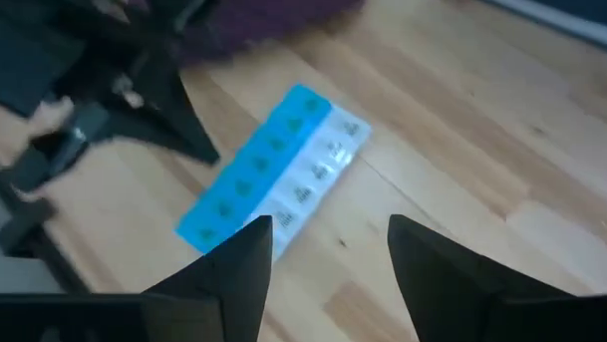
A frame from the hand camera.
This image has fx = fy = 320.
The distance from point (376, 105) to the strip seen at (271, 168) is 140mm.
Point (600, 128) lies at roughly 329mm from the camera.
Point (250, 261) lies at a distance from point (600, 128) of about 410mm.
Seen from the camera, point (243, 181) lies further off than point (250, 261) by about 217mm.
In camera coordinates, the strip seen at (271, 168) has a depth of 295mm.
